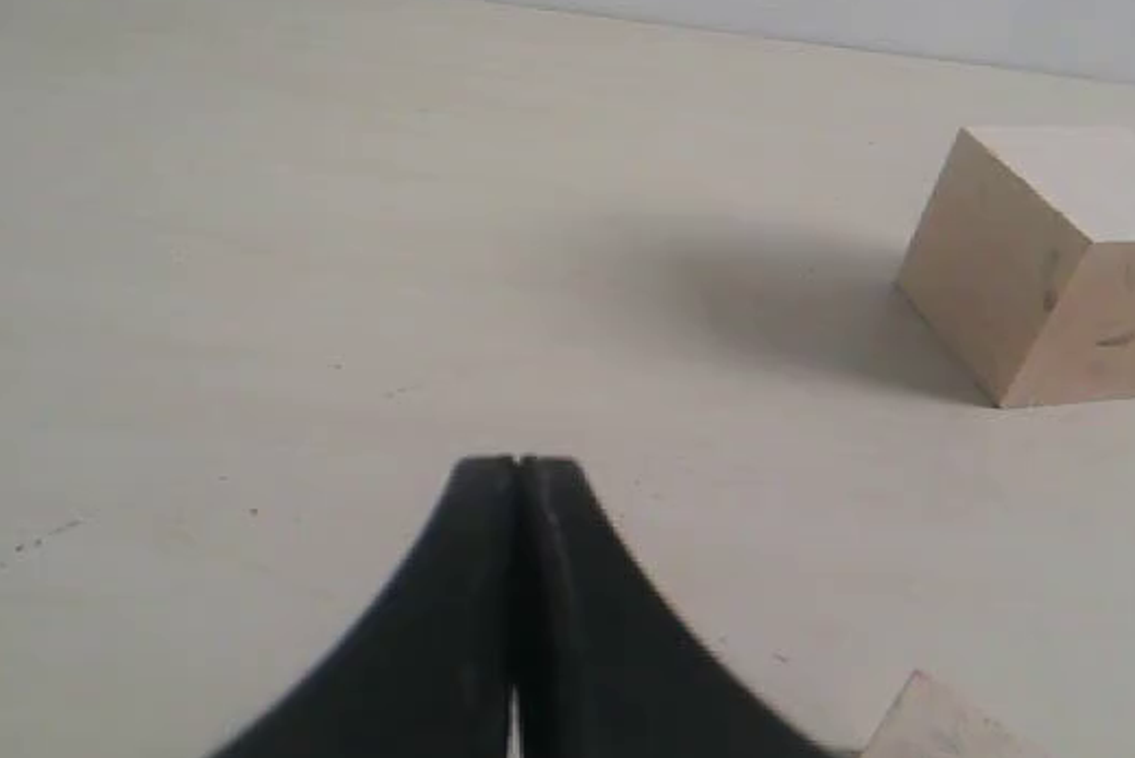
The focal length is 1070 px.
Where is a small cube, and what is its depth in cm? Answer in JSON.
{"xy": [1059, 265], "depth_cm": 38.1}
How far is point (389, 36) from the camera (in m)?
0.606
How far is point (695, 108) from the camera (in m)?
0.585
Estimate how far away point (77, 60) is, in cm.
53.6
